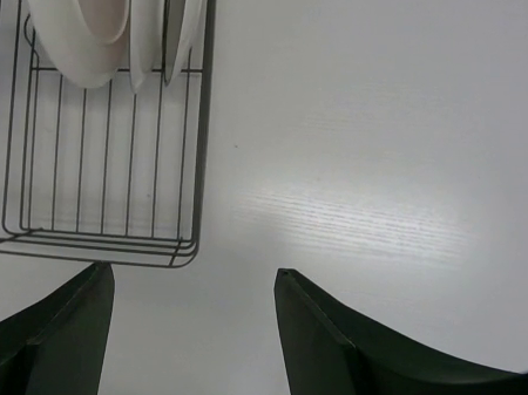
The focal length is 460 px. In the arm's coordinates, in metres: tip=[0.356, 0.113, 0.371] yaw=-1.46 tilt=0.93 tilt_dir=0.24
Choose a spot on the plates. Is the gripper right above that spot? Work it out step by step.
Plates: pixel (85, 16)
Going straight down, the gripper lands at: (248, 251)
Error right in the picture ≈ -0.124 m
Error up in the picture ≈ 0.198 m
Picture right, in the arm's axes = (cos(yaw), sin(yaw)) = (cos(-1.46), sin(-1.46)) = (0.111, -0.994)
Picture up, in the arm's axes = (-sin(yaw), cos(yaw)) = (0.994, 0.111)
Move = error right × picture right + error up × picture up = -0.124 × (0.111, -0.994) + 0.198 × (0.994, 0.111) = (0.183, 0.145) m
New position = tip + move = (0.356, 0.113) + (0.183, 0.145) = (0.539, 0.258) m
Length of the move = √(0.183² + 0.145²) = 0.233 m
Lined up (within 0.02 m)? 0.233 ≥ 0.02, so no
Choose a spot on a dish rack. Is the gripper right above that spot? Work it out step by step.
Dish rack: pixel (79, 249)
Going straight down, the gripper lands at: (248, 251)
Error right in the picture ≈ -0.201 m
Error up in the picture ≈ 0.003 m
Picture right, in the arm's axes = (cos(yaw), sin(yaw)) = (cos(-1.46), sin(-1.46)) = (0.111, -0.994)
Picture up, in the arm's axes = (-sin(yaw), cos(yaw)) = (0.994, 0.111)
Move = error right × picture right + error up × picture up = -0.201 × (0.111, -0.994) + 0.003 × (0.994, 0.111) = (-0.019, 0.200) m
New position = tip + move = (0.356, 0.113) + (-0.019, 0.200) = (0.337, 0.313) m
Length of the move = √((-0.019)² + 0.200²) = 0.201 m
Lined up (within 0.02 m)? 0.201 ≥ 0.02, so no
